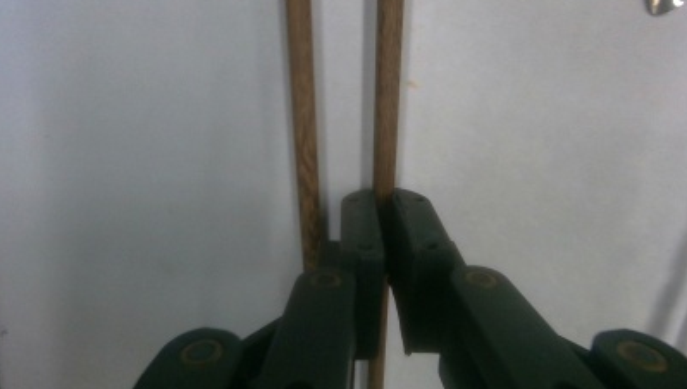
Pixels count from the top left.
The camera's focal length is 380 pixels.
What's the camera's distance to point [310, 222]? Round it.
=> Approx. 11 cm
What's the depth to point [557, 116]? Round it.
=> Approx. 11 cm
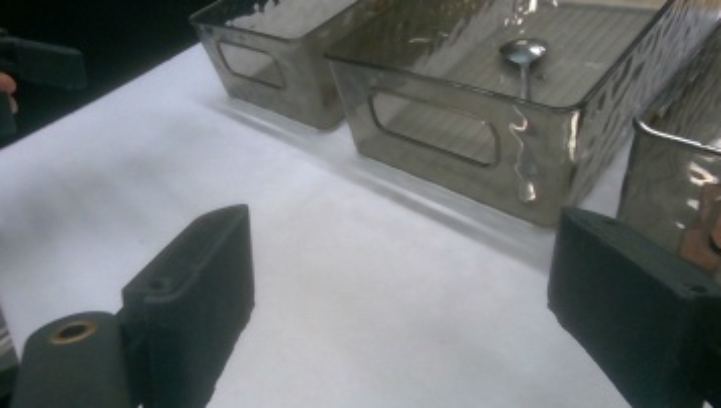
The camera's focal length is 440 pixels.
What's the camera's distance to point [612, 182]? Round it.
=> Approx. 24 cm
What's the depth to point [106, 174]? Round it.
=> Approx. 37 cm
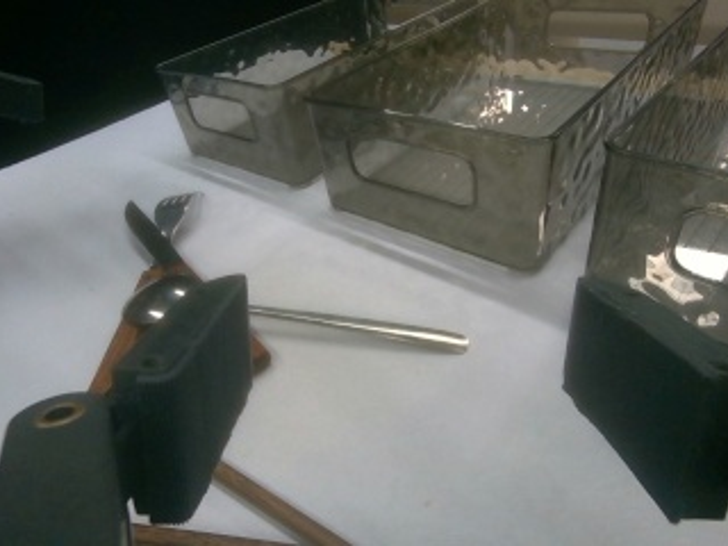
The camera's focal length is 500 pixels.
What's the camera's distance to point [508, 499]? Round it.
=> Approx. 17 cm
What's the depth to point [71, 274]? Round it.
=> Approx. 32 cm
